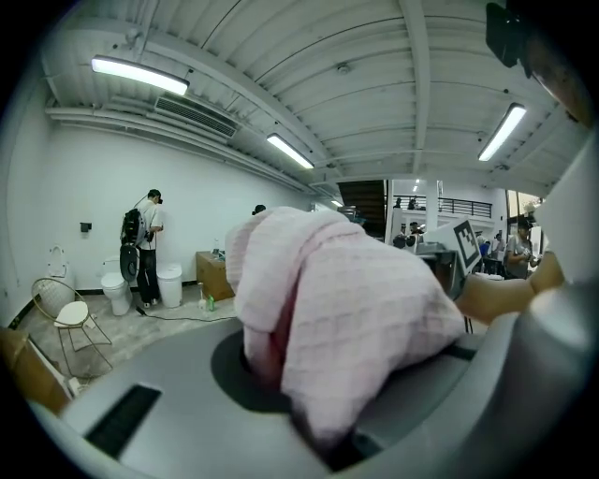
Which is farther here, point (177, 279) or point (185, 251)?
point (185, 251)

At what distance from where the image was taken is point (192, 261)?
7.481 ft

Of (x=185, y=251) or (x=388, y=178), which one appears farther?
(x=388, y=178)

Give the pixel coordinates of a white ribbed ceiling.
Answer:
(374, 84)

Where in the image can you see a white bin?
[170,284]

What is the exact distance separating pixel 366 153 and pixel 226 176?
9.099 feet

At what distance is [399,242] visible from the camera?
291.7cm

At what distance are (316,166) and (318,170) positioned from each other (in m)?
0.254

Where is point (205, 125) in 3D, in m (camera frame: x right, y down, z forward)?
(-1.439, -1.707, 1.534)

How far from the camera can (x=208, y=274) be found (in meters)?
1.957

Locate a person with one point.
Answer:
(148, 246)

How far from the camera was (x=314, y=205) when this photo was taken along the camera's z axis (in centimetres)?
525.5

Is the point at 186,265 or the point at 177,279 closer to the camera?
the point at 177,279

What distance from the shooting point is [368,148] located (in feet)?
7.603

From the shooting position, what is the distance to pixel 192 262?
2.282 metres

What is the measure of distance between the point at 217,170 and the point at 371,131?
2.928 m

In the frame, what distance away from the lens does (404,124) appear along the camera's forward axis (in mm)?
1465

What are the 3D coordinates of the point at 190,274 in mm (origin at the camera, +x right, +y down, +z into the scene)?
(-2122, 679, 2260)

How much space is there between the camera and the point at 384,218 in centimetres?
425.6

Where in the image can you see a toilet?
(114, 292)

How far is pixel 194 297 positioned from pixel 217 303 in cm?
47.3
